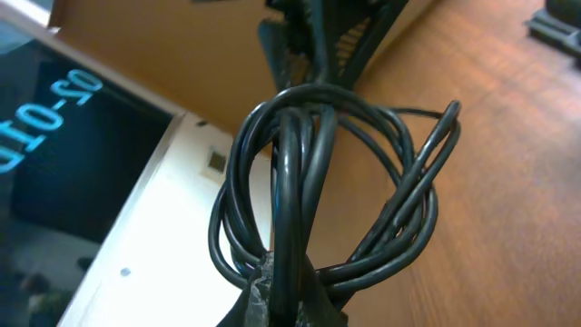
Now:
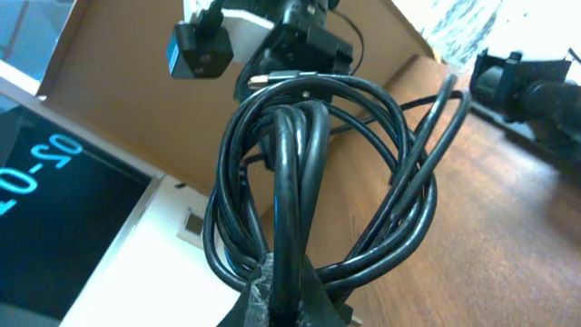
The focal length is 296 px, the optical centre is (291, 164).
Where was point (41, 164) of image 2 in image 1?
[63, 101]
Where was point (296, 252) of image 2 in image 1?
on the gripper
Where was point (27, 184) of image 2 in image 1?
[52, 121]
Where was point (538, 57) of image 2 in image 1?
out of view
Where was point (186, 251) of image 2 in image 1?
[209, 189]
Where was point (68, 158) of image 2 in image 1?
[89, 95]
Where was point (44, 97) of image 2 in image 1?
[58, 29]
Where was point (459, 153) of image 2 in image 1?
[511, 85]
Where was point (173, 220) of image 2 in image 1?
[196, 158]
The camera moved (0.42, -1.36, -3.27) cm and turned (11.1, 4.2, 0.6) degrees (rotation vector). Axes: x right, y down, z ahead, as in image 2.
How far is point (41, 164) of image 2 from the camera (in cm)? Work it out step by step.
Match in image 1: (63, 101)
Lens distortion: small
With the camera's turn undone = (63, 101) rotated by (-11.1, -4.2, -0.6) degrees = (32, 160)
Disparity in x = 32 - 41 = -9 px, too small to triangulate
Depth by eye: about 78.0 cm
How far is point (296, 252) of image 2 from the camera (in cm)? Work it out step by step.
Match in image 1: it moves with the camera, so can't triangulate
Depth by eye: about 7.2 cm
